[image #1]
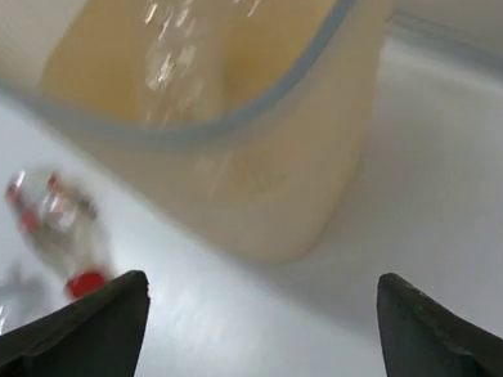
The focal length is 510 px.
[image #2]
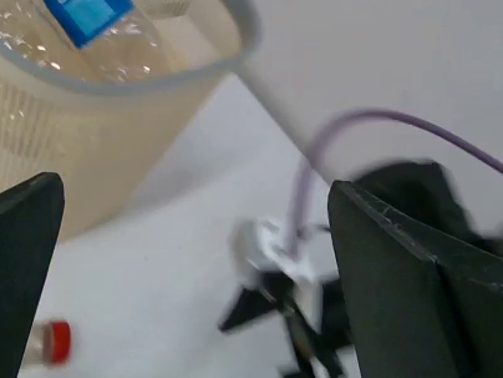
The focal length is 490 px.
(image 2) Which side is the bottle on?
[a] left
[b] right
a
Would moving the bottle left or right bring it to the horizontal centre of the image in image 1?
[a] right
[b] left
a
